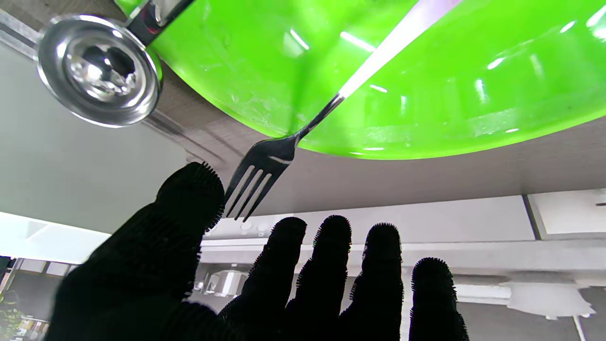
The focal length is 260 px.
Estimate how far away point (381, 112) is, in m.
0.130
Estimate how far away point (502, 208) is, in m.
0.306
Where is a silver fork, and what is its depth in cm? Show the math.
Location: (270, 155)
Edge pixels: (264, 140), (291, 162)
Span in the image = √((291 − 264)² + (162 − 140)²) = 35 px
Actual span ≈ 1.9 cm
Distance = focal length × actual span / span in the image = 260 × 1.9 / 35 = 14.1 cm
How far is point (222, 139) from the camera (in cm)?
24.4
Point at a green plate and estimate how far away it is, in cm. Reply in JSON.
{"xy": [495, 82], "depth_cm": 11.3}
